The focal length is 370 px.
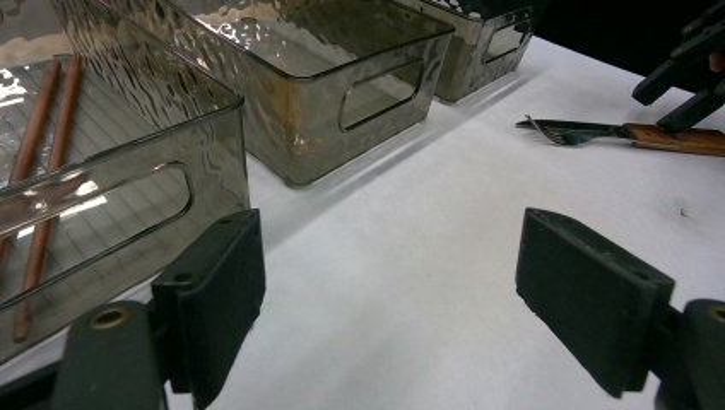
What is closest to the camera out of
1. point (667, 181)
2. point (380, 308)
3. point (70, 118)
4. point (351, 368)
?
point (351, 368)

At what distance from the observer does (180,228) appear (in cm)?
17.6

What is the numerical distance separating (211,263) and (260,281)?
2.7 centimetres

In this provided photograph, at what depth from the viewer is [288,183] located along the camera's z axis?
24.0 cm

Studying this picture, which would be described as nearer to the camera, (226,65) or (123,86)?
(226,65)

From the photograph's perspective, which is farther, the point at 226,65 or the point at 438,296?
the point at 226,65

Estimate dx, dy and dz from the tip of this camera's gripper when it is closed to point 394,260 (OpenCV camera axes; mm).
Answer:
(8, 24, 96)

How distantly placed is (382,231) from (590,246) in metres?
0.152

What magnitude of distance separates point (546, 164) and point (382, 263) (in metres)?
0.176

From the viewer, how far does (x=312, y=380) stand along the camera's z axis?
15.9 centimetres

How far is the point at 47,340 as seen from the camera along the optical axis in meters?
0.154

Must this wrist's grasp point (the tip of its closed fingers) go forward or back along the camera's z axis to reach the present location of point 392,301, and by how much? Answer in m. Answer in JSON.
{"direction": "forward", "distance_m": 0.077}

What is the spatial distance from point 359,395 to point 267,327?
0.052 meters

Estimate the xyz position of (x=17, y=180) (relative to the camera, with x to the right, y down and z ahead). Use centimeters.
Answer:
(-19.1, -1.4, 20.4)

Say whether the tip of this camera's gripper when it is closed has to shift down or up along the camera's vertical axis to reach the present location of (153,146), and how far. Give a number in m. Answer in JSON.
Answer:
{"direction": "up", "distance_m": 0.030}

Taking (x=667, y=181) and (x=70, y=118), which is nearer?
(x=70, y=118)

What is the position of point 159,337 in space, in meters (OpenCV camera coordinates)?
(-0.035, 0.023, 0.064)

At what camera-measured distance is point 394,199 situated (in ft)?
0.805

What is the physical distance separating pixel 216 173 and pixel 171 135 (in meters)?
0.033

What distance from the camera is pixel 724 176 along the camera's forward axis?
1.051 feet

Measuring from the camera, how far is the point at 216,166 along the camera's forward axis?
0.172m

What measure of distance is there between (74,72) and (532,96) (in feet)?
1.348

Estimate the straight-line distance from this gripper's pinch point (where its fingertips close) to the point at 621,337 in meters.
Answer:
0.062

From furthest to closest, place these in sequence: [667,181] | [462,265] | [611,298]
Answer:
1. [667,181]
2. [462,265]
3. [611,298]

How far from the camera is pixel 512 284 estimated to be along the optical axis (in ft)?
0.684

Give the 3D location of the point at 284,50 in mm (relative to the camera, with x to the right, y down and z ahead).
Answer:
(-80, -159, 379)

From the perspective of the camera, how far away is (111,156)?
130mm
